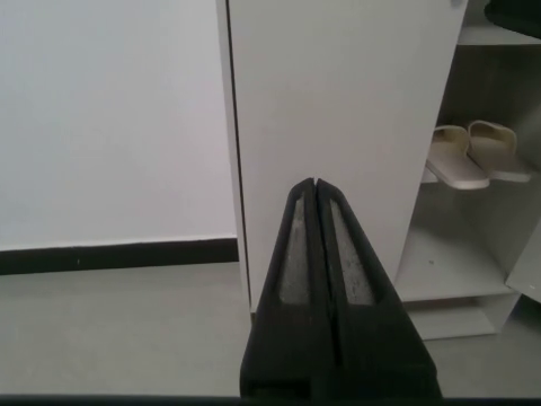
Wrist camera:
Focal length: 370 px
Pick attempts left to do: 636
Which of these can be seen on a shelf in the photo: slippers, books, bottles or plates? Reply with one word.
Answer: Slippers
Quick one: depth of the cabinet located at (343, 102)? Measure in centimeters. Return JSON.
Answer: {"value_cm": 36.8}
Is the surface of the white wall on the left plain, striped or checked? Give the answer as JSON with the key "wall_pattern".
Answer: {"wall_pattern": "plain"}
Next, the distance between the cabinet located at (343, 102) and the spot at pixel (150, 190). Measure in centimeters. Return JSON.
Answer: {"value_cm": 44.6}
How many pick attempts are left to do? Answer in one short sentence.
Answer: There are 636 pick attempts left to do.
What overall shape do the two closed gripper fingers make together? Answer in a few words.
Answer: A tall, tapering triangle
